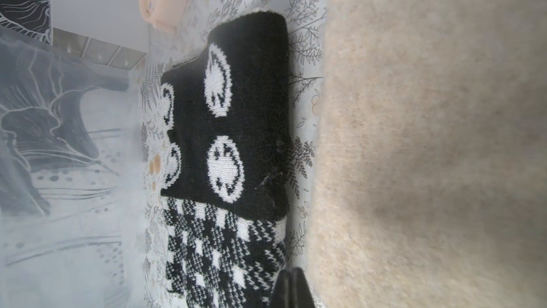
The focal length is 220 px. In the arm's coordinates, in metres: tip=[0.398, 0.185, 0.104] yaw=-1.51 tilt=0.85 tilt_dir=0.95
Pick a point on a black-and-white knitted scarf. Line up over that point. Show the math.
Black-and-white knitted scarf: pixel (244, 129)
Going straight down, the gripper lands at: (345, 249)
Gap right in the image ~ -0.089 m
Gap up in the image ~ 0.074 m
Image right, in the arm's axes = (cos(yaw), sin(yaw)) = (cos(-1.51), sin(-1.51)) = (0.061, -0.998)
Image up, in the arm's axes = (-sin(yaw), cos(yaw)) = (0.998, 0.061)
Move = gap right * image right + gap up * image up = -0.089 * (0.061, -0.998) + 0.074 * (0.998, 0.061) = (0.068, 0.093) m
Target = tip + move = (0.398, 0.185) + (0.068, 0.093) = (0.466, 0.278) m
Distance to move = sqrt(0.068**2 + 0.093**2) = 0.115 m
Already lined up (within 0.02 m)? 0.115 >= 0.02, so no
